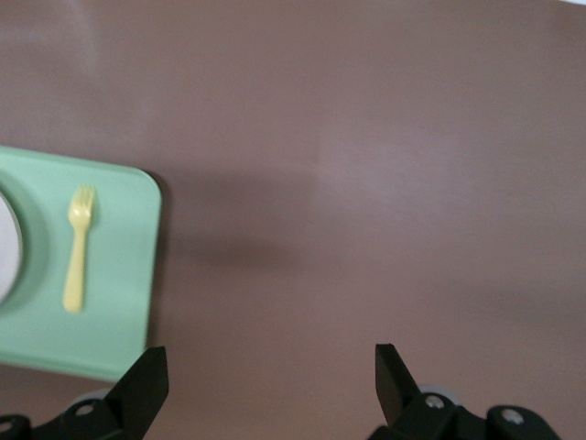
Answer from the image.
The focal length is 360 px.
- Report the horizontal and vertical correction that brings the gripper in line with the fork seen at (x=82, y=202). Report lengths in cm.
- left by 24.3 cm, up by 5.2 cm
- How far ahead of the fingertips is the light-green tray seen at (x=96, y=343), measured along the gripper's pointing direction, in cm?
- 27.0 cm
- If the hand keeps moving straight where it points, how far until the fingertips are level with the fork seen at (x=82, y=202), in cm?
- 27.1 cm
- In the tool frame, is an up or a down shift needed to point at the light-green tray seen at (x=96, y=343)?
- down
